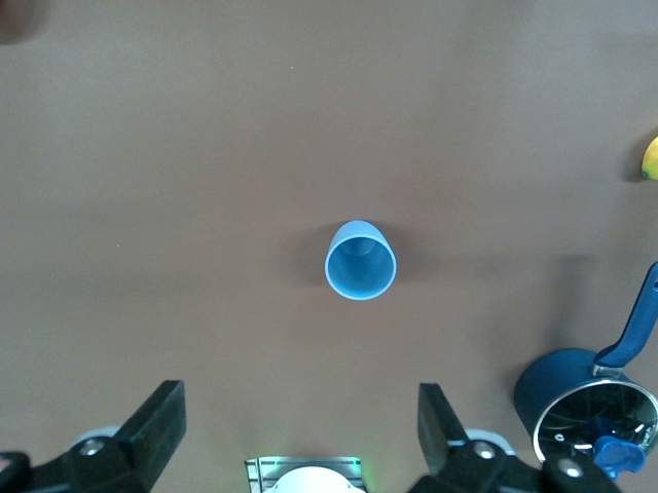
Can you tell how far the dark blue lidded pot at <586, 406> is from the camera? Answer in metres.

0.536 metres

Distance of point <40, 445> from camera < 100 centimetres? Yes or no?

yes

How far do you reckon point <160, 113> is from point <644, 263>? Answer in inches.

26.2 inches

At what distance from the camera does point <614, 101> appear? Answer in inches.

18.5 inches

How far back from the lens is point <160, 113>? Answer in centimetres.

48.8 centimetres

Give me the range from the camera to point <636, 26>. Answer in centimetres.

44.4 centimetres

